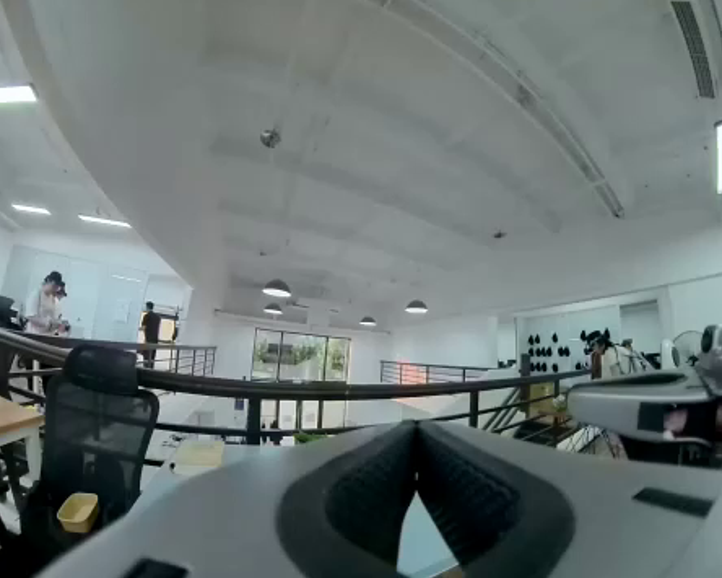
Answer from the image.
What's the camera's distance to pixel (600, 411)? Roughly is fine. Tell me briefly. Looks like 0.1 m.
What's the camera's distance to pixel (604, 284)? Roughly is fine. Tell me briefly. Looks like 2.7 m.
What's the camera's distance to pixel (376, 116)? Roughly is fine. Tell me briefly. Looks like 2.5 m.
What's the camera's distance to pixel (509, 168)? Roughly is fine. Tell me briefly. Looks like 2.8 m.
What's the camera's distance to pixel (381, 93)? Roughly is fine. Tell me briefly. Looks like 2.2 m.
